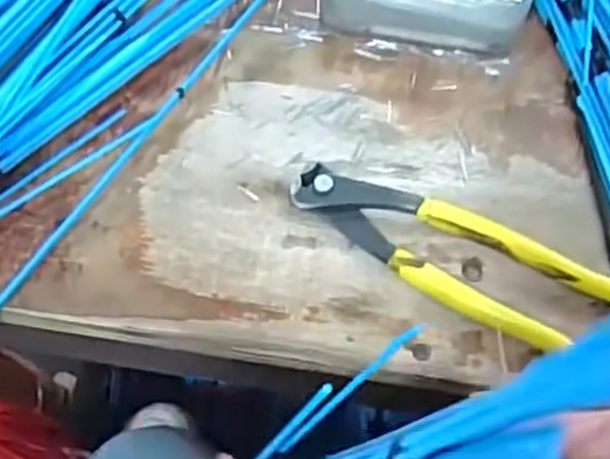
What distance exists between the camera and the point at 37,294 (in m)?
0.366

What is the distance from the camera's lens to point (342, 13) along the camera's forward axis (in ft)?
1.494

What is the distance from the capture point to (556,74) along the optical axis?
1.468 feet

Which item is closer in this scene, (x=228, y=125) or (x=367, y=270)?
(x=367, y=270)

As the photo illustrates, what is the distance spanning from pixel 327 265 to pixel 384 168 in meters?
0.067

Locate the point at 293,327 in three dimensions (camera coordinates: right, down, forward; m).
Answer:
(-0.005, 0.045, 0.359)

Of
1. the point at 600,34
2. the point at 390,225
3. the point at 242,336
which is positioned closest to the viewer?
the point at 242,336

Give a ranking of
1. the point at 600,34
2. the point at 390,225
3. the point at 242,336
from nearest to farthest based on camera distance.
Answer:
the point at 242,336
the point at 390,225
the point at 600,34

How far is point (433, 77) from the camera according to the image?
442 millimetres

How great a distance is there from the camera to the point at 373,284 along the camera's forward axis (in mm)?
368

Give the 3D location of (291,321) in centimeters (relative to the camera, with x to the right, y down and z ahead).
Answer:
(-0.7, 4.3, 35.9)

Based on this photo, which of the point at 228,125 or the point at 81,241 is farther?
the point at 228,125

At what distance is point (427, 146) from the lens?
1.363 feet

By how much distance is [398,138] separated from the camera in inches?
16.48

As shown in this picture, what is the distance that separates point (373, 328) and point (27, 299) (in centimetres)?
16.4

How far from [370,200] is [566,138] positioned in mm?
119

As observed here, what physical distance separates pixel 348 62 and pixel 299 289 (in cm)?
14.9

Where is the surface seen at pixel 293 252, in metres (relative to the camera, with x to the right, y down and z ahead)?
(-0.006, 0.011, 0.379)

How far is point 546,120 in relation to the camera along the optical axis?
0.428 metres

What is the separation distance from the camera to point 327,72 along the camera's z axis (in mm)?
442

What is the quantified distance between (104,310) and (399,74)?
21.0cm

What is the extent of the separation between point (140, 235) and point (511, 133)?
0.668 ft

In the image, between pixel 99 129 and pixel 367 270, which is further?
pixel 99 129
